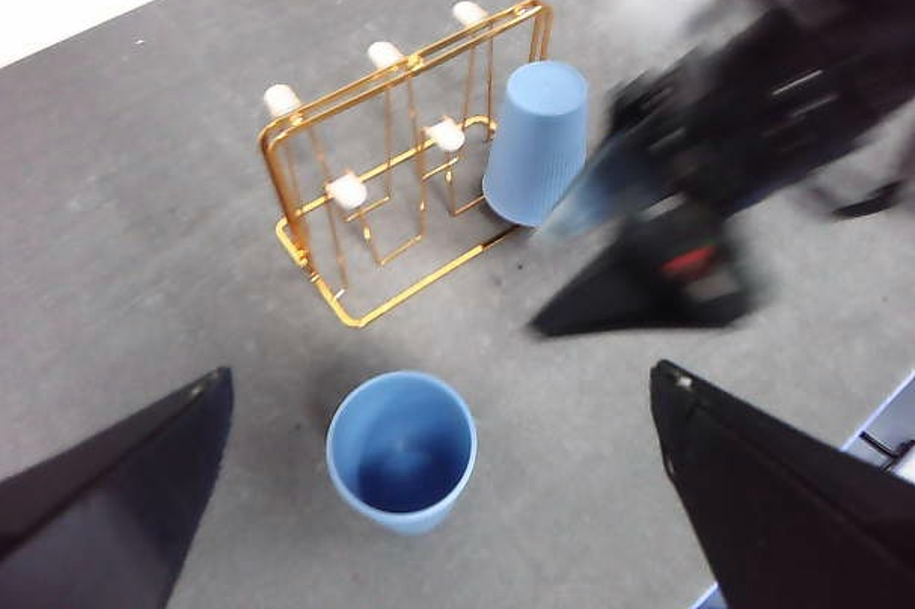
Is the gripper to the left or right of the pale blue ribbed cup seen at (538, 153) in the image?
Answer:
Left.
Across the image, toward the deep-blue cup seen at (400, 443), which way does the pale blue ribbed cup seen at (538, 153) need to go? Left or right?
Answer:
Left.
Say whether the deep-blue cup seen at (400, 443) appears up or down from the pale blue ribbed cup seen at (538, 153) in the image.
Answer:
Down.
